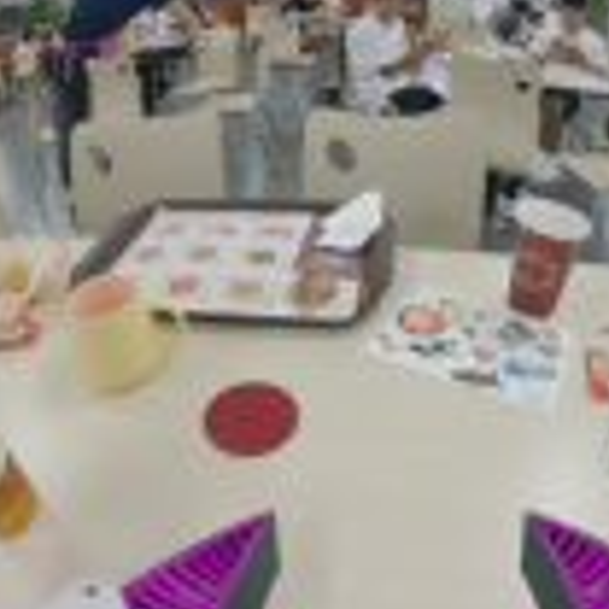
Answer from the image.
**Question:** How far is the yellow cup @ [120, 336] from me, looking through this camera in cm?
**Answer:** 47.6 cm

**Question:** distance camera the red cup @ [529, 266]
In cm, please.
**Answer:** 54.0 cm

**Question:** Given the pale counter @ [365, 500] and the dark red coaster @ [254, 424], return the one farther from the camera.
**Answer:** the dark red coaster

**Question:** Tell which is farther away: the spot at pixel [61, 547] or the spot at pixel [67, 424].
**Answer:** the spot at pixel [67, 424]

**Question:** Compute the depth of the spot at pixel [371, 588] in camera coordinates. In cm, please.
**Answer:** 32.7 cm

